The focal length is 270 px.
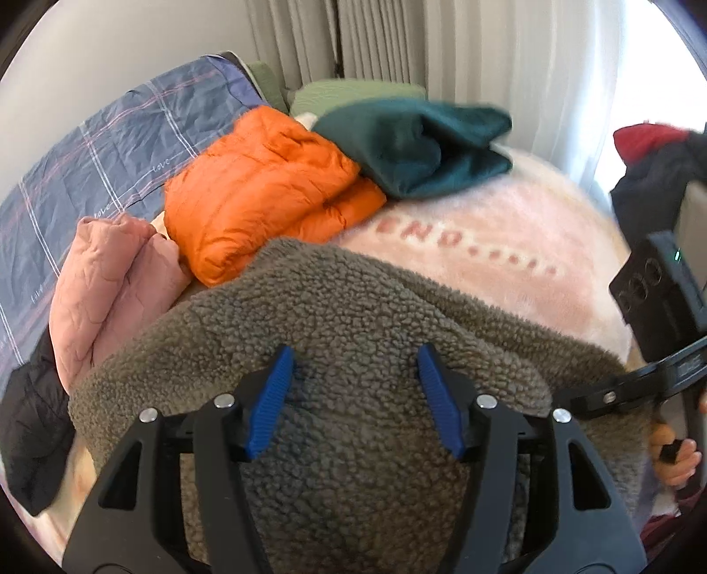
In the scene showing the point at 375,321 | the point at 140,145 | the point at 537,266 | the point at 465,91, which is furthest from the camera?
the point at 465,91

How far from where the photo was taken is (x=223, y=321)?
13.1cm

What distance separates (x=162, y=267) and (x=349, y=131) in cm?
26.8

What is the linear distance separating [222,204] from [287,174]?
0.074 metres

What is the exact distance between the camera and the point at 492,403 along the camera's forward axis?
7.3 centimetres

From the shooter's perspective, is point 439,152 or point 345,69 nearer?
point 439,152

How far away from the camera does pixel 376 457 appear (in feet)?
0.307

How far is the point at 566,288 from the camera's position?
0.699 feet

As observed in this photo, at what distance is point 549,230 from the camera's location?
10.62 inches

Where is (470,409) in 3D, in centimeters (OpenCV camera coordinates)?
(3.7, 4.1, 7.4)

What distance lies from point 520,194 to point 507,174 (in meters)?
0.063

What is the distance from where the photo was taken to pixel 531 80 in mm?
586

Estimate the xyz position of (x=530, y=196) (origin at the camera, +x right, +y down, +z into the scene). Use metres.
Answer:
(0.256, -0.122, 0.320)

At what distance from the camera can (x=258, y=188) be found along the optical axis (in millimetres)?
245

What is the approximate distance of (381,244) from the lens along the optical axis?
0.282 m

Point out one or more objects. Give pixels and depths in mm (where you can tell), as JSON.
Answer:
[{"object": "grey fleece garment", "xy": [354, 318], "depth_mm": 134}, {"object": "green pillow", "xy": [354, 91], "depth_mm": 788}, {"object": "pink quilted jacket", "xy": [111, 283]}, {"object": "blue plaid sheet", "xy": [89, 168]}, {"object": "fluffy pink blanket", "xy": [486, 265], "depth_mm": 243}, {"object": "dark teal garment", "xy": [420, 150], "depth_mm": 261}]

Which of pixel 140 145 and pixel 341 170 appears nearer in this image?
pixel 341 170

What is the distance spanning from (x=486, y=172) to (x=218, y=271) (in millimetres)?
360
